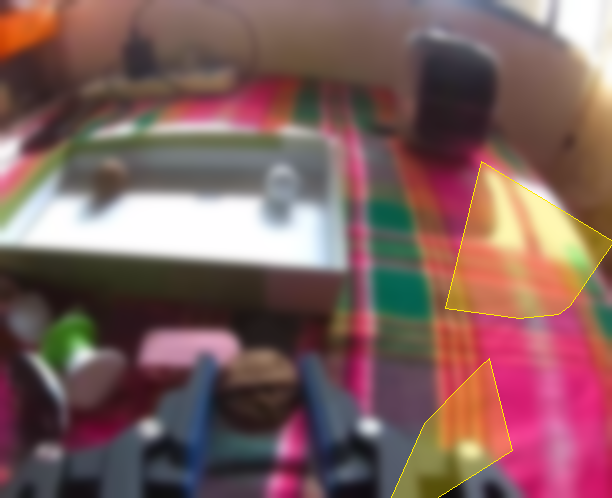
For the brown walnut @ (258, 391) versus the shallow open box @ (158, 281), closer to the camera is the brown walnut.
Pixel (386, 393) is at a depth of 15.1 centimetres.
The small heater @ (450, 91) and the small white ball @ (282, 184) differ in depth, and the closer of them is the small white ball.
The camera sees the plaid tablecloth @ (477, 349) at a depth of 17.2 centimetres.
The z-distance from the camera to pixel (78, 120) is 35.3 centimetres.
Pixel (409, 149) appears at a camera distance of 35.2 centimetres.
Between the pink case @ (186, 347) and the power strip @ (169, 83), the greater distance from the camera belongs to the power strip.
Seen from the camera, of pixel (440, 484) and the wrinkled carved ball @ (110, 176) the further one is the wrinkled carved ball @ (110, 176).
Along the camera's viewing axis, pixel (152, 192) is 24.8 centimetres out.
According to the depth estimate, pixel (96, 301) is 16.8 centimetres from the camera.
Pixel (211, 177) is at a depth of 26.6 centimetres.
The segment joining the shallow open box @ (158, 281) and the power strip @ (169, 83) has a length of 38.8 centimetres.
